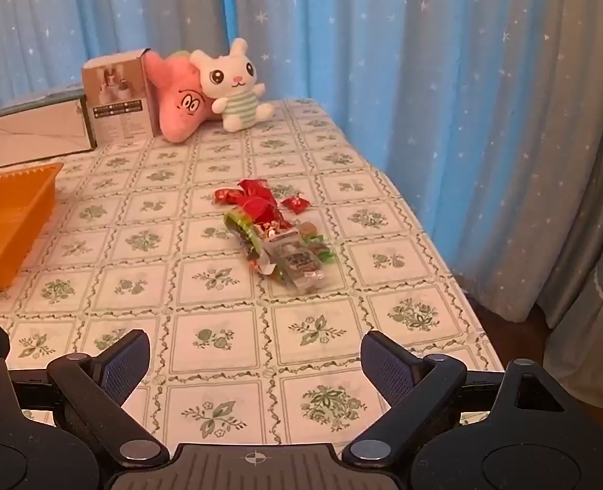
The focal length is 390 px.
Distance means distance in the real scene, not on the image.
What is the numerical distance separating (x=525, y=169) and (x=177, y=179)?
1.01 meters

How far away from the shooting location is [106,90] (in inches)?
27.31

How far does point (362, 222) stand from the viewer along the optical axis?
527mm

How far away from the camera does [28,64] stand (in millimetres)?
915

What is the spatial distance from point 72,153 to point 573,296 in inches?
61.93

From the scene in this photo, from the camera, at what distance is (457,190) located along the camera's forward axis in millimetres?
1154

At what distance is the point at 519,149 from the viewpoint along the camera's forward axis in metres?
1.04

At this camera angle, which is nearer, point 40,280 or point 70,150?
point 40,280

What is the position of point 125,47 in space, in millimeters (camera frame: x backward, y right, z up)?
(-916, -474, 554)

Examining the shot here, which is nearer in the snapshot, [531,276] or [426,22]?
[426,22]

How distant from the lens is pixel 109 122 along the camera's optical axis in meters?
0.73

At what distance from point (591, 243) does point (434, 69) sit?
0.76m

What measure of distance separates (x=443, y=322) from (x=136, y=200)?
473 millimetres

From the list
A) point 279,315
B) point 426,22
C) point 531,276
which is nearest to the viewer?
point 279,315

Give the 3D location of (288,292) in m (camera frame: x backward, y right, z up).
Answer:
(-0.424, -0.014, -0.051)

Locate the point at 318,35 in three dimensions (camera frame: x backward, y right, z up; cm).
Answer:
(-89.5, 5.4, 52.5)

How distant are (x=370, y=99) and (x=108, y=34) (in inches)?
30.16

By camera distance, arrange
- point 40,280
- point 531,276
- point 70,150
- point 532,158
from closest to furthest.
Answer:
point 40,280 → point 70,150 → point 532,158 → point 531,276

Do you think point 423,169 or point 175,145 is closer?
point 175,145

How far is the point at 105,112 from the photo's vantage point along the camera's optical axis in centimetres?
72.1

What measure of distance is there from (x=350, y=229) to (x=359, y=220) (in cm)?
2.5

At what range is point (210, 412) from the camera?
0.31 metres

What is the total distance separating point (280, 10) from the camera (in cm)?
81.6
